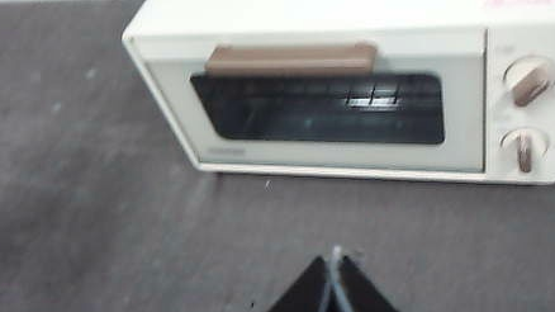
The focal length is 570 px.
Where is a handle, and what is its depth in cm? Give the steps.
Position in the image: (306, 60)
Opposite edges: (207, 62), (374, 59)
Size in pixels = sqrt((374 - 207)^2 + (62 - 59)^2) = 167 px
True size ≈ 13.0 cm
Distance = focal length * true size / size in pixels = 570 * 13.0 / 167 = 44.4 cm
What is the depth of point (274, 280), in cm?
52.0
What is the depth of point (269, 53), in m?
0.438
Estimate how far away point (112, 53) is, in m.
0.814
